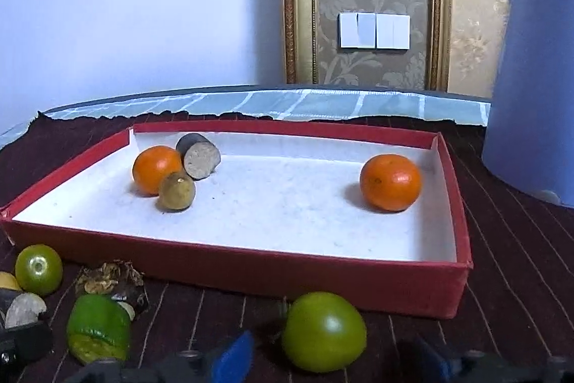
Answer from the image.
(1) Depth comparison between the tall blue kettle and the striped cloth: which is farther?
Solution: The tall blue kettle
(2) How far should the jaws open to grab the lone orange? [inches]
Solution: 1.7 inches
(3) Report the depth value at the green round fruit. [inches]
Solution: 5.1 inches
